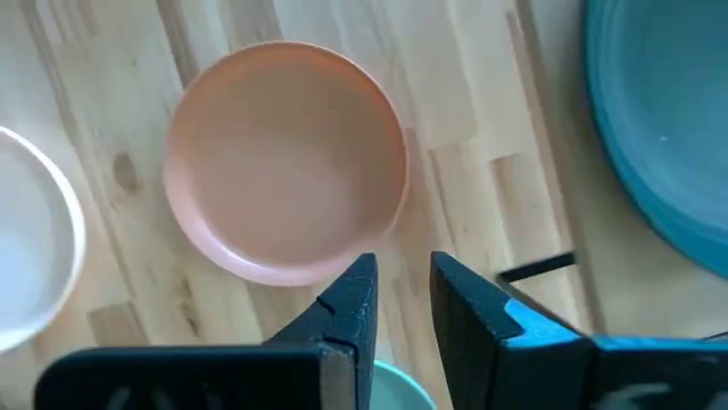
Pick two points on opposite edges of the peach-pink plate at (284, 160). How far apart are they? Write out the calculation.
Actual size ≈ 19.1 cm
Edges: (190, 240), (376, 85)
Size in pixels = √((376 - 190)² + (240 - 85)²) = 242 px
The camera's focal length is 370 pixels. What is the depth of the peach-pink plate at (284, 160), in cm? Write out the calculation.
Distance = focal length · actual size / size in pixels = 370 · 19.1 / 242 = 29.2 cm
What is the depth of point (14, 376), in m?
0.303
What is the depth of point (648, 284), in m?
0.167
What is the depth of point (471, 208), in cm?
31.1
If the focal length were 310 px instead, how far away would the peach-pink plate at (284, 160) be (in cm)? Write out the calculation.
Distance = focal length · actual size / size in pixels = 310 · 19.1 / 242 = 24.5 cm
